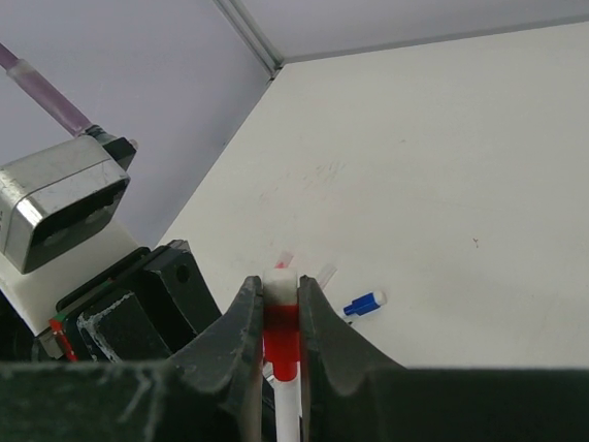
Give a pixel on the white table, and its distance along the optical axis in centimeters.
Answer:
[521,190], 41.3 centimeters

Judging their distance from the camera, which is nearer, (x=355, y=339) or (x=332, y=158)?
(x=355, y=339)

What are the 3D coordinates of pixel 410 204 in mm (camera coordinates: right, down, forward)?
(123, -17, 476)

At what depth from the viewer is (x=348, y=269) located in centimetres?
47.0

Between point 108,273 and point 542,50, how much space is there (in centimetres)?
51.9

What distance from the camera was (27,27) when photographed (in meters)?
0.620

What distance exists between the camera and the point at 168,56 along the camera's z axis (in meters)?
0.768

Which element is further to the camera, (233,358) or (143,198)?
(143,198)

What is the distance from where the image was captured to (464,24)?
23.12 inches

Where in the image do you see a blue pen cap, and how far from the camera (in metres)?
[364,305], 0.418 metres

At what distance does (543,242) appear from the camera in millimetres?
373

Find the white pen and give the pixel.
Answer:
[287,418]

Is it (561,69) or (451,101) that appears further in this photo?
(451,101)

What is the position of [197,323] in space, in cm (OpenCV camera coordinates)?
(-4.3, 4.5, 19.4)

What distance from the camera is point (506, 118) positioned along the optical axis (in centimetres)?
47.2

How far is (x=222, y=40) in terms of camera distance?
2.731 feet

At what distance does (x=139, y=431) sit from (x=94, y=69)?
765mm

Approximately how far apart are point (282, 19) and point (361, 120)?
293mm

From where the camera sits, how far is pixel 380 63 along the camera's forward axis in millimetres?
670

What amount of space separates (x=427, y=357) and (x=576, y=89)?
0.307 meters
